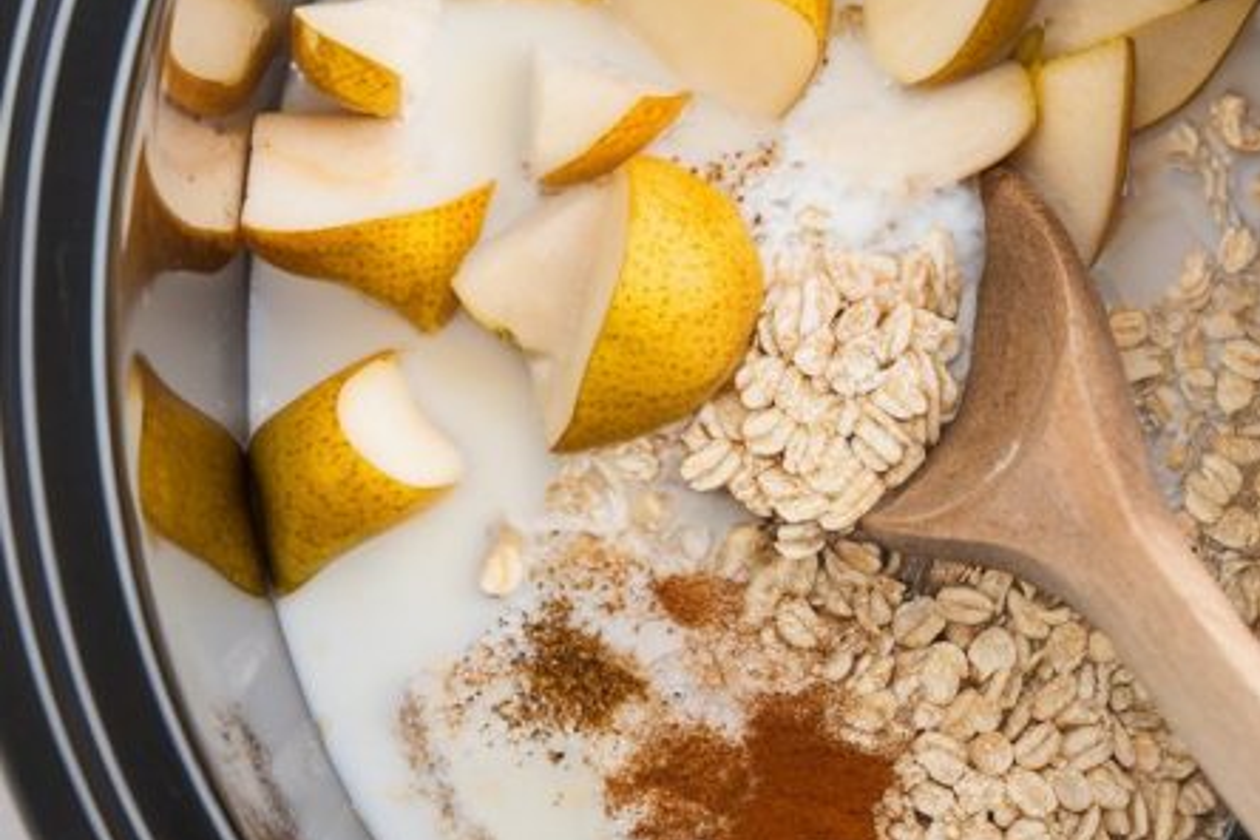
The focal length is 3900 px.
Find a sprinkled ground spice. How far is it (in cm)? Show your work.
Pixel: (759, 804)
Endpoints: (605, 798), (883, 804)
Size in the image = √((883 - 605)² + (804 - 798)²) = 278 px
Actual size ≈ 4.8 cm
Depth = focal length · actual size / size in the image = 3900 · 4.8 / 278 = 67.3 cm
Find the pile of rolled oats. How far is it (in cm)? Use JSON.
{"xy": [1034, 702], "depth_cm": 67.4}
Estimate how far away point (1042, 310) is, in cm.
66.0
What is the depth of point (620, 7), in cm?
68.9
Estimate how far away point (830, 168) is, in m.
0.690
